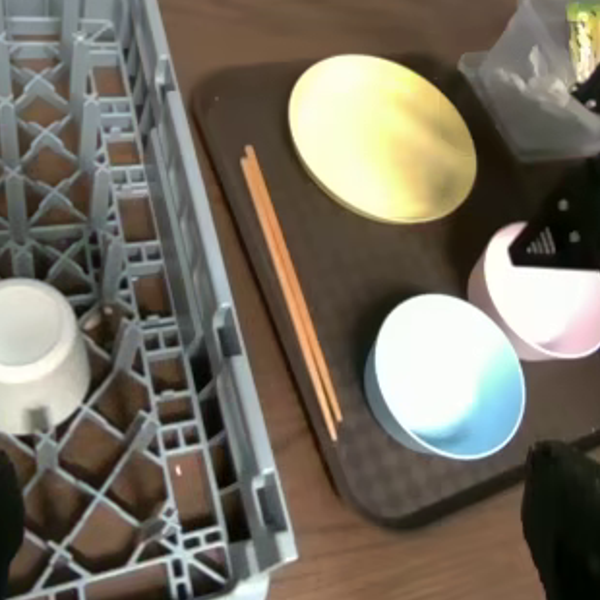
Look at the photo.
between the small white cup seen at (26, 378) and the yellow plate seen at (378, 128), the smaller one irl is the small white cup.
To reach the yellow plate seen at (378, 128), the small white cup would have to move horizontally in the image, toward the right.
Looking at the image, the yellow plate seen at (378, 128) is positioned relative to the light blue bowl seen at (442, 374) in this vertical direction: up.
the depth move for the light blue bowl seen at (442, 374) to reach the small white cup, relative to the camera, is closer
